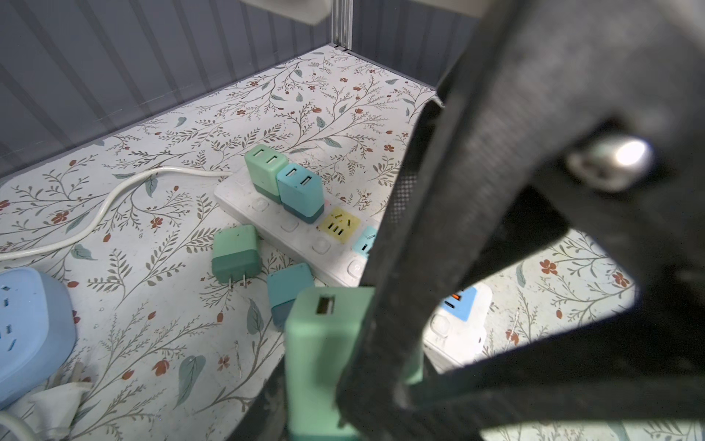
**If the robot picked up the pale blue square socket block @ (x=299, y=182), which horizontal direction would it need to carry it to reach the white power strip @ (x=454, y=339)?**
right

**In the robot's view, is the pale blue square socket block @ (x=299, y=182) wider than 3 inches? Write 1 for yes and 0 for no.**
0

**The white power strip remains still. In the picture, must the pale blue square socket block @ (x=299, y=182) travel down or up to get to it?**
down

